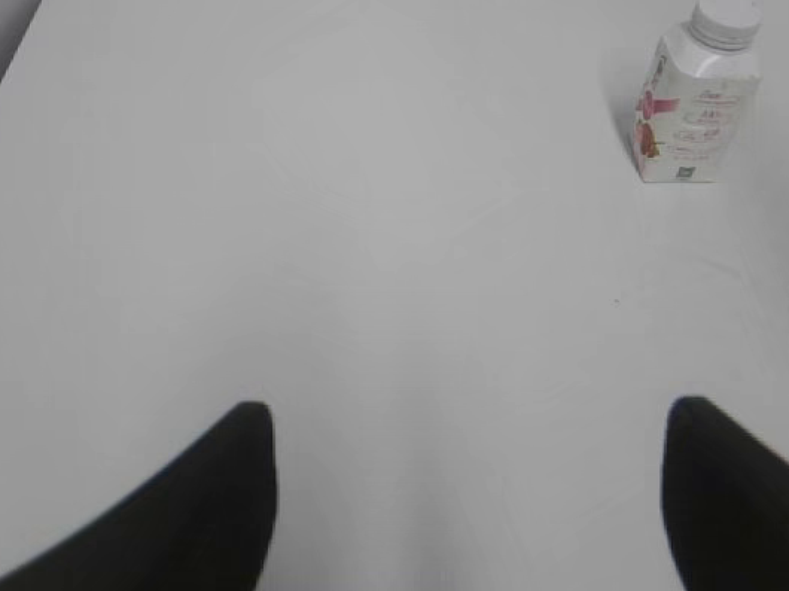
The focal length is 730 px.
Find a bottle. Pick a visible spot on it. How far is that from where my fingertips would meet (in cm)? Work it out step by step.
Where the fingertips would meet: at (470, 453), depth ≈ 12.0 cm
Bottle: at (694, 115), depth ≈ 46.4 cm
Ahead = object depth - fingertip depth = 46.4 - 12.0 = 34.4 cm
Right of the fingertips ≈ 14.9 cm
Down from the fingertips ≈ -11.3 cm
Distance = √(ahead² + right² + down²) = √(34.4² + 14.9² + (-11.3)²) = 39.2 cm
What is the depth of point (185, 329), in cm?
41.8
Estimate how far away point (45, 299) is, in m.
0.429
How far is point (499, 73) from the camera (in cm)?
59.5
